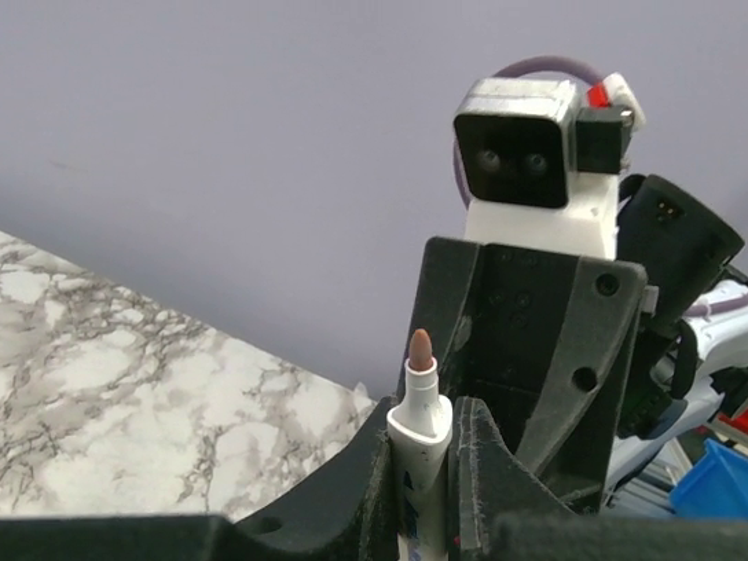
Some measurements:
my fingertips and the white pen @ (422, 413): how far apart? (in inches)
1.6 inches.
